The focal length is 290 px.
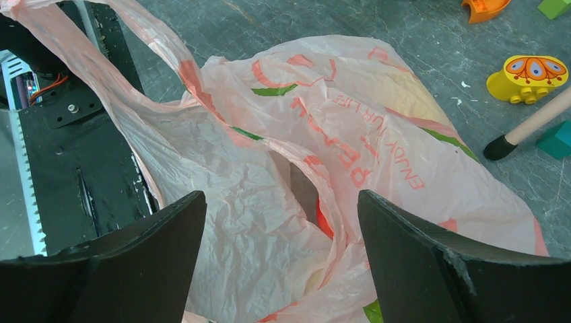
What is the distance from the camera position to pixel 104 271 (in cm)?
6.6

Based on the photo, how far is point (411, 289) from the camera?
0.089m

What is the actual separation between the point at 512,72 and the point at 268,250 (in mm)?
313

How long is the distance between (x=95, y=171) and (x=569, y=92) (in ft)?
1.534

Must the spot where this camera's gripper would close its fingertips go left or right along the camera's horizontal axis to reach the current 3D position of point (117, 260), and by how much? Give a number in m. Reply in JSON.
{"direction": "left", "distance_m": 0.040}

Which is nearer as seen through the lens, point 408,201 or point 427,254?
point 427,254

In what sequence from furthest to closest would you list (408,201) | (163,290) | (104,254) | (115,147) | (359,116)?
(115,147) → (359,116) → (408,201) → (163,290) → (104,254)

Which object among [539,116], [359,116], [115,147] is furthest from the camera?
[115,147]

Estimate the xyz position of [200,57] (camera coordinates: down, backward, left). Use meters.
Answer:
(-0.136, -0.374, 0.107)

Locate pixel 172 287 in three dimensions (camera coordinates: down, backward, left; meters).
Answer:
(0.045, -0.104, 0.040)

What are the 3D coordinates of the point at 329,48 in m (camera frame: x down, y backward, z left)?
(-0.116, -0.292, -0.046)

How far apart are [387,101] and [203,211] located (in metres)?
0.186

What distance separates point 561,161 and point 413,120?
0.665 ft

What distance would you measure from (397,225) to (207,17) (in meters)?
0.397

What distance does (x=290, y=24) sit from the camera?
0.383m

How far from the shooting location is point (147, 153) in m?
0.271

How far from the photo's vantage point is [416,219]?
10.2 cm

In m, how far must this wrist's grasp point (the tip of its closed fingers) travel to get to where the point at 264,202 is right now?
0.114

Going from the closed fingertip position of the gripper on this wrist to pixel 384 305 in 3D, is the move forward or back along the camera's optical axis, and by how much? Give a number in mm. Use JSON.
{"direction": "back", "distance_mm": 38}

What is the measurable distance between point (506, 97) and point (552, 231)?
148mm

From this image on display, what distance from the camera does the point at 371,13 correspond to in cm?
38.1

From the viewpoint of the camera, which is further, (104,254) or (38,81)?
(38,81)

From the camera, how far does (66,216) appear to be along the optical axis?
1.025 ft

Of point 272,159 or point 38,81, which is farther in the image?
point 38,81

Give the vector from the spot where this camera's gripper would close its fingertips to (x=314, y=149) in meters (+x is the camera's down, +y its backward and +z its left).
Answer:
(-0.027, -0.061, -0.023)

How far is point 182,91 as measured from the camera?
14.15 inches

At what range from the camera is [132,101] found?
0.259m
